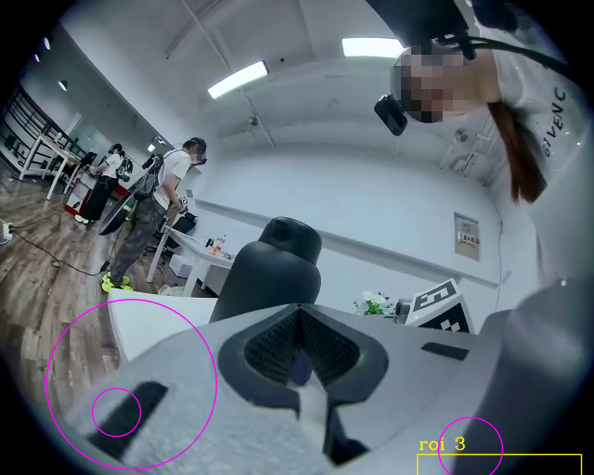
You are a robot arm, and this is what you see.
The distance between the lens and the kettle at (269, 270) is 0.16 meters.
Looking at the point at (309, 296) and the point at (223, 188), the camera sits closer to the point at (309, 296).
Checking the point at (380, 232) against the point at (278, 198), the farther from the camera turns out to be the point at (278, 198).
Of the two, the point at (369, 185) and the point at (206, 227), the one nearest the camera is the point at (369, 185).
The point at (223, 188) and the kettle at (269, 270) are 3.12 meters apart.
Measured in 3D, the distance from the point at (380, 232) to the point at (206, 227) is 3.04 meters.
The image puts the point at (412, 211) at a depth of 1.45 meters.
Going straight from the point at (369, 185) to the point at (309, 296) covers 1.99 meters.
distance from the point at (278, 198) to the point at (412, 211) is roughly 1.87 meters
